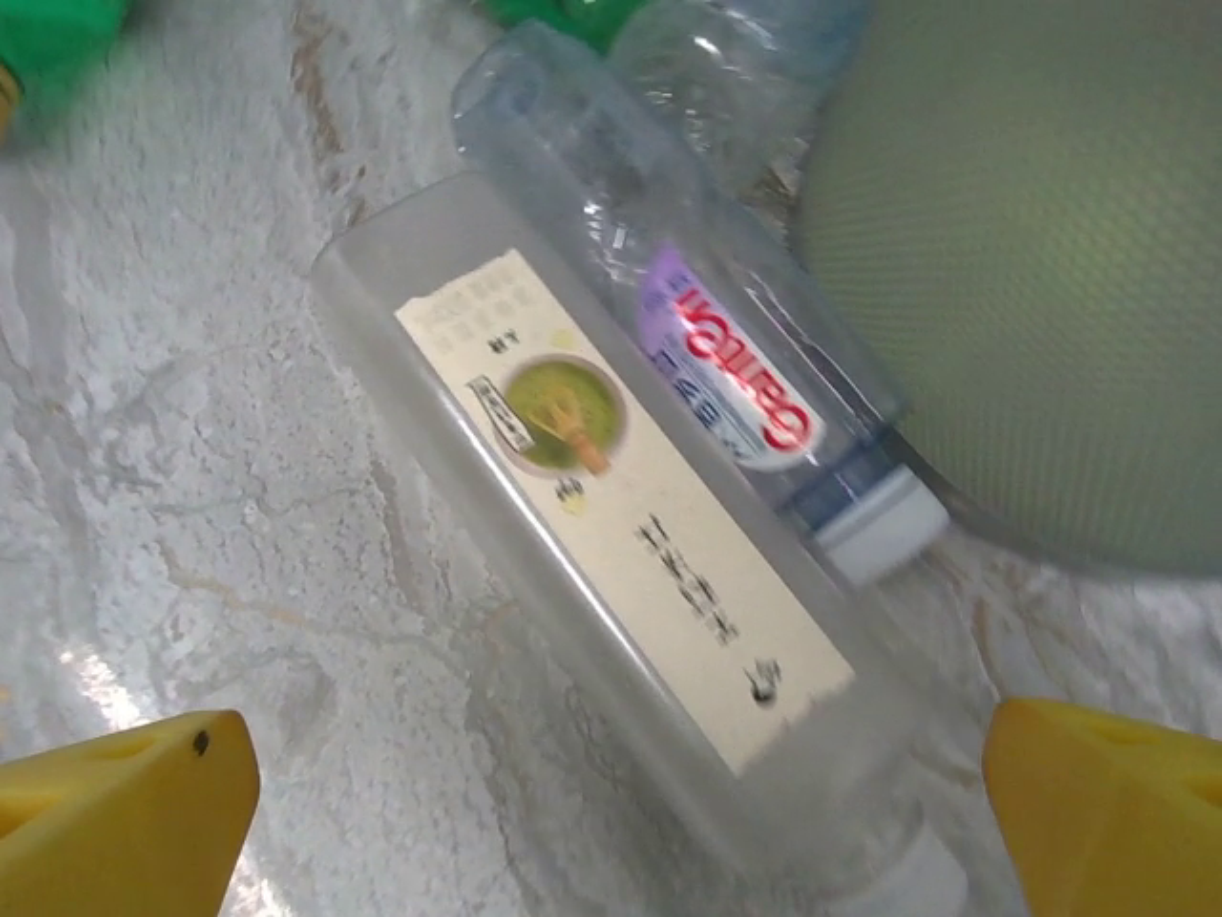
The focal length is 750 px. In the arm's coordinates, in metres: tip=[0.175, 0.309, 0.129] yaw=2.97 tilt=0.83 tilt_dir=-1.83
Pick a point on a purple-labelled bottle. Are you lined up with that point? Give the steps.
Purple-labelled bottle: at (745, 363)
Spot straight below the gripper: (582, 752)
Gap right in the picture ≈ 0.038 m
Gap up in the picture ≈ 0.086 m
Picture right, in the arm's axes = (cos(yaw), sin(yaw)) = (cos(2.97), sin(2.97)) = (-0.985, 0.171)
Picture up, in the arm's axes = (-sin(yaw), cos(yaw)) = (-0.171, -0.985)
Move = gap right · picture right + gap up · picture up = 0.038 · (-0.985, 0.171) + 0.086 · (-0.171, -0.985) = (-0.052, -0.078) m
Goal = tip + move = (0.175, 0.309) + (-0.052, -0.078) = (0.123, 0.231) m
Distance to move = √((-0.052)² + (-0.078)²) = 0.094 m
Lined up (within 0.02 m)? 0.094 ≥ 0.02, so no
